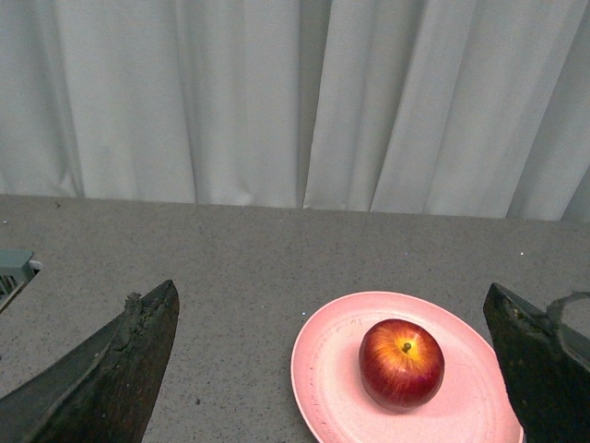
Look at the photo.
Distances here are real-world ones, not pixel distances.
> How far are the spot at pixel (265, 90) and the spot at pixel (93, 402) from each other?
0.570 m.
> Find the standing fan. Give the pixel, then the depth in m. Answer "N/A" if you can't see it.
N/A
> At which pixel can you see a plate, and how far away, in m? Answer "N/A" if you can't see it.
(323, 368), 0.399 m
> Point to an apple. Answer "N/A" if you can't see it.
(401, 363)
